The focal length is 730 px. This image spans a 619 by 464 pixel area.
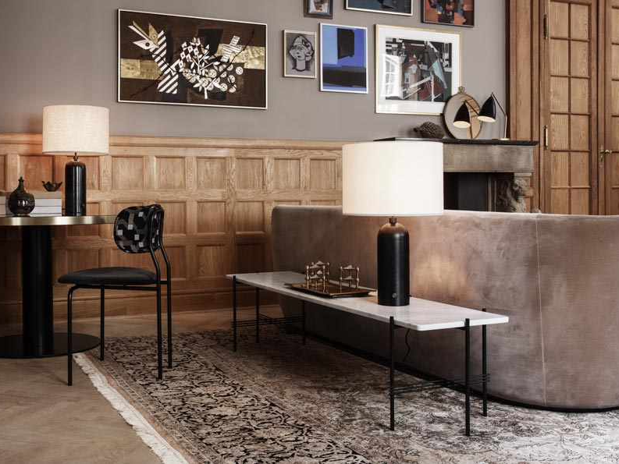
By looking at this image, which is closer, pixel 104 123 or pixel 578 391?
pixel 578 391

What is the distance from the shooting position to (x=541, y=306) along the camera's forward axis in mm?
2640

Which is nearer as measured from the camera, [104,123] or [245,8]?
[104,123]

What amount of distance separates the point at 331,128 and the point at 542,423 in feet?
11.6

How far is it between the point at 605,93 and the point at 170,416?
545 centimetres

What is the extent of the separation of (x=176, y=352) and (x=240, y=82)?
2.28 metres

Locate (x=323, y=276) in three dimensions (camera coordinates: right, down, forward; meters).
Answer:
(0.06, 0.20, 3.34)

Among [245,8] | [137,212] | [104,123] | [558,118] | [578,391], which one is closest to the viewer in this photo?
[578,391]

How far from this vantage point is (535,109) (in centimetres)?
637

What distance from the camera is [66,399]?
9.99ft

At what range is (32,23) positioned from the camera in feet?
15.8

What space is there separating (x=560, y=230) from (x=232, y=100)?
10.7 feet

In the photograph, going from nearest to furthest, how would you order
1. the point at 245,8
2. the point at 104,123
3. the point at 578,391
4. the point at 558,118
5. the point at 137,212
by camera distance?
1. the point at 578,391
2. the point at 137,212
3. the point at 104,123
4. the point at 245,8
5. the point at 558,118

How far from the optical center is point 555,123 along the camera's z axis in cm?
647

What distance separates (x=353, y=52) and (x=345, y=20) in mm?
252

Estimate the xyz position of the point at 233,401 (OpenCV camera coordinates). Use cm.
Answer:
(-31, 69, 296)

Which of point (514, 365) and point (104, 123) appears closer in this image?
point (514, 365)

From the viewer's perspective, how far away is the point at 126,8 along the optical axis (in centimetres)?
505

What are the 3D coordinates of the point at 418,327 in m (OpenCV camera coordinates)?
(0.36, 0.32, 2.43)

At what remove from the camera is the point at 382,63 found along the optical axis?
5.80 meters

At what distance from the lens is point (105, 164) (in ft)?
16.4

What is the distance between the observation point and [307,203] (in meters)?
5.62

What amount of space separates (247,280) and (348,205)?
1.03m
